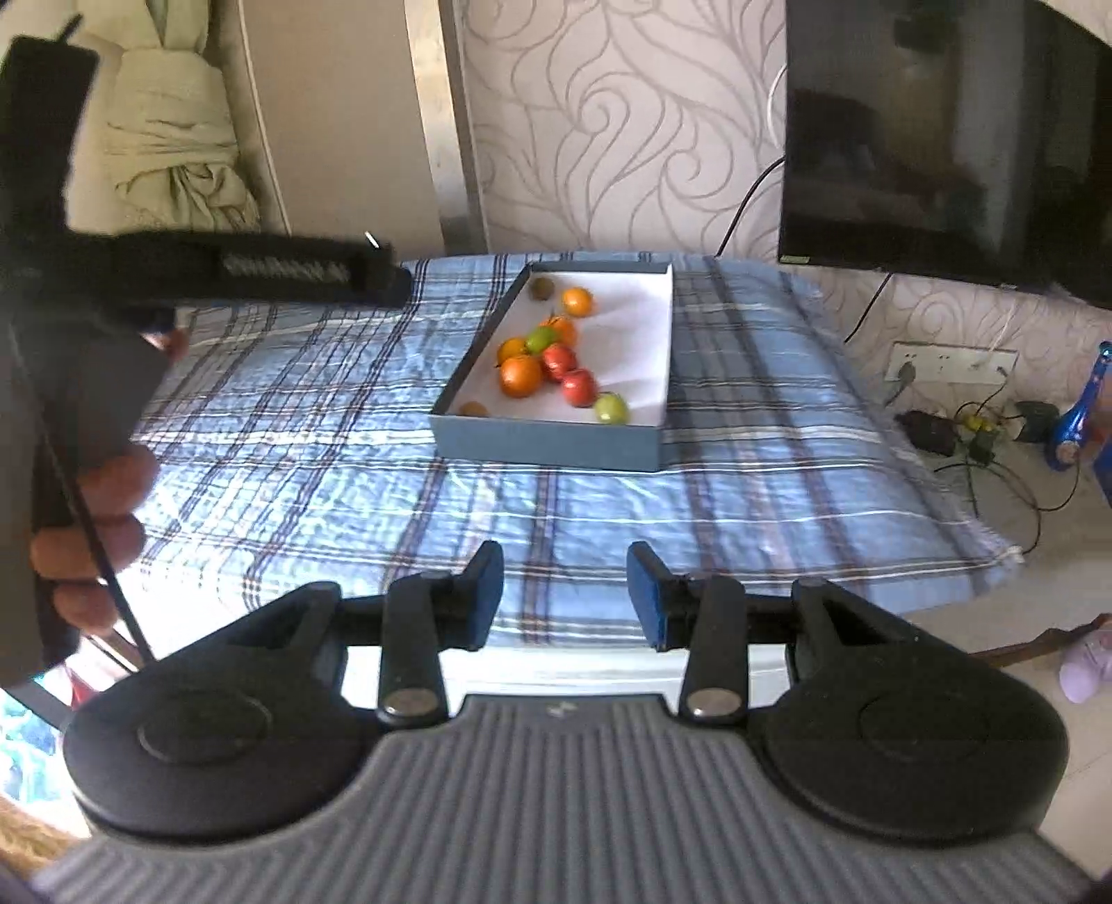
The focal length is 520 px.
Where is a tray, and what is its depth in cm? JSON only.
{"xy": [623, 346], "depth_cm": 49.9}
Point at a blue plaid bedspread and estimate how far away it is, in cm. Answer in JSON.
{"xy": [291, 437], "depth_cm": 43.8}
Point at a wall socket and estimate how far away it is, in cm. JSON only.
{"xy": [936, 362], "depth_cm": 82.3}
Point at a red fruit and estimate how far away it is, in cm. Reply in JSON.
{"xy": [581, 390], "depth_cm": 41.4}
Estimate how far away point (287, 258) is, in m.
0.11
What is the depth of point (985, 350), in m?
0.79
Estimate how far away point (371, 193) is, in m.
0.71
